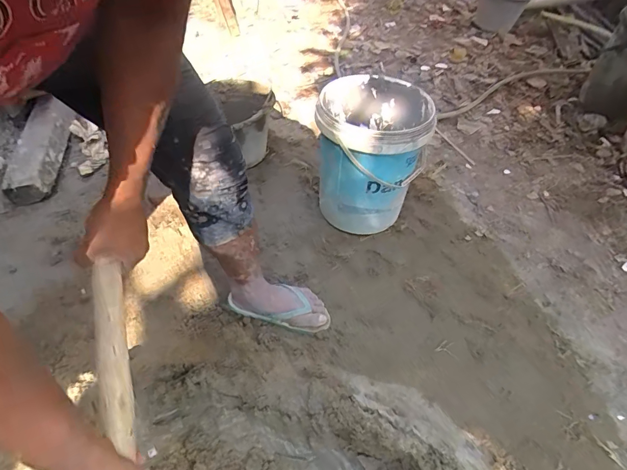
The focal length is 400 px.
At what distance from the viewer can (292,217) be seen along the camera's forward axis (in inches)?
51.23

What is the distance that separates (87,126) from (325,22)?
158.6 centimetres

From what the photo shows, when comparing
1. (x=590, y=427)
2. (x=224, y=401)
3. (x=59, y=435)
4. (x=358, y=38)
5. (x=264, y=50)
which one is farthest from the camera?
(x=358, y=38)

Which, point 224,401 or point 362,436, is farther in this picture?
point 224,401

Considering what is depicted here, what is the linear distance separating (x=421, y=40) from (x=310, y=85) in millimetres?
950

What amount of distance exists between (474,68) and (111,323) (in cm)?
237.8

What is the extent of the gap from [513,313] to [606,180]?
93.3 centimetres

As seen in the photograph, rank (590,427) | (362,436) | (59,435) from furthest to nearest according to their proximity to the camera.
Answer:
(590,427)
(362,436)
(59,435)

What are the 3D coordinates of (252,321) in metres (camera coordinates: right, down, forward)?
(-0.157, 0.223, 1.035)

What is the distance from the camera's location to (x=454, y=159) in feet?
5.514

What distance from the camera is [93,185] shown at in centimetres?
137.5

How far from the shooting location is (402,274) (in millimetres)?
1172

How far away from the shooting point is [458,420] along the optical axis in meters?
0.887

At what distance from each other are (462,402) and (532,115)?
1599 millimetres

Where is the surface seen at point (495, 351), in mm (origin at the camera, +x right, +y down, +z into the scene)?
(461, 296, 1015)

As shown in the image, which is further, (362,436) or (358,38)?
(358,38)

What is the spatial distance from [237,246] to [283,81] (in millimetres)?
1400

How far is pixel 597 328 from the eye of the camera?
1103 mm

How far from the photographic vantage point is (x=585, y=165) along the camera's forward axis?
169.8cm

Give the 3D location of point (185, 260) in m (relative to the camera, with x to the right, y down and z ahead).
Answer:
(-0.379, 0.076, 1.187)

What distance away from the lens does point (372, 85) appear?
1.286 metres

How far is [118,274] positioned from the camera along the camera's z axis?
1.708 feet

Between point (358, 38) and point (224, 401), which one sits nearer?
point (224, 401)
